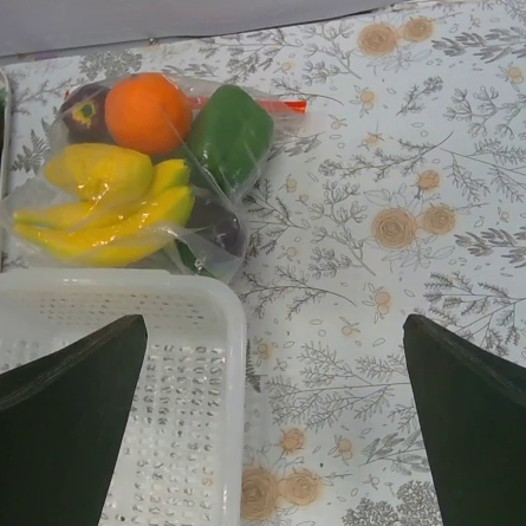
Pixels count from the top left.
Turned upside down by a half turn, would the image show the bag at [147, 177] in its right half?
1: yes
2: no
1
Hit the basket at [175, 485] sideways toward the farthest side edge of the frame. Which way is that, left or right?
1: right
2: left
1
